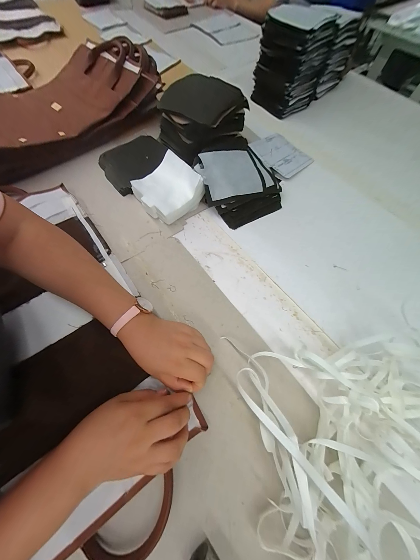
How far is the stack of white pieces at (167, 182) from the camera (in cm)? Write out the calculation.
Endpoints: (145, 210), (193, 169)
Actual size ~ 13.1 cm
Apparent size = sqrt((193 - 145)**2 + (210 - 169)**2) = 63 px
Focal length ~ 190 px
Distance = focal length * actual size / apparent size = 190 * 13.1 / 63 = 39.5 cm
